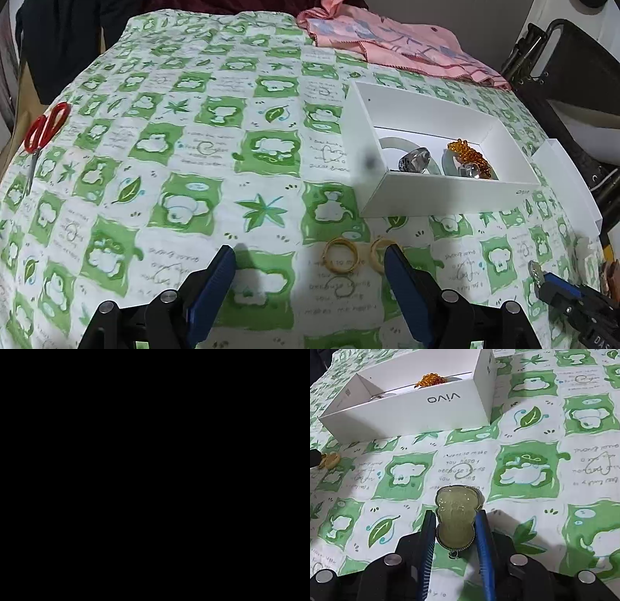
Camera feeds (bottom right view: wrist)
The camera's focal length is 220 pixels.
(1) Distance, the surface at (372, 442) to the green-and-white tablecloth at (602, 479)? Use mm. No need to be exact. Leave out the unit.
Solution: 210
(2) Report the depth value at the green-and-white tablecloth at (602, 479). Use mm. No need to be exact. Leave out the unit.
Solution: 116
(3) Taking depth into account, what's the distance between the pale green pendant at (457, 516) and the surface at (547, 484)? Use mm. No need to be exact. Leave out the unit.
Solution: 57
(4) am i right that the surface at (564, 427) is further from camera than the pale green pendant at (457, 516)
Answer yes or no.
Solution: Yes.
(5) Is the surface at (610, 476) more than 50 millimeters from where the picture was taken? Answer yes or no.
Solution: Yes.
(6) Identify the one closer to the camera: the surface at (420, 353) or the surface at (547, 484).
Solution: surface at (547, 484)
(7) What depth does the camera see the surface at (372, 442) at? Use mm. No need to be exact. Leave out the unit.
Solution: 219
